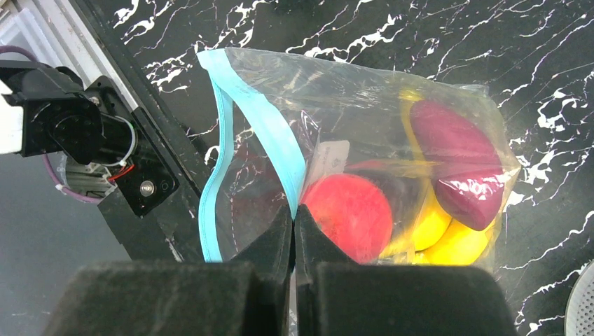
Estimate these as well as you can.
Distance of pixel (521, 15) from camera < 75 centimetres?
Yes.
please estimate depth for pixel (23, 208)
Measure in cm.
Around 43.1 centimetres.
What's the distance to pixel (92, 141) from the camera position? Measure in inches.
Around 12.4 inches.
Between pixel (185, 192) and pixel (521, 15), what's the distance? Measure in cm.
Around 42.5 centimetres.
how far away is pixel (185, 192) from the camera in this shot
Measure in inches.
Around 14.9 inches.
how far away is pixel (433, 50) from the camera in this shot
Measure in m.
Around 0.329 metres.
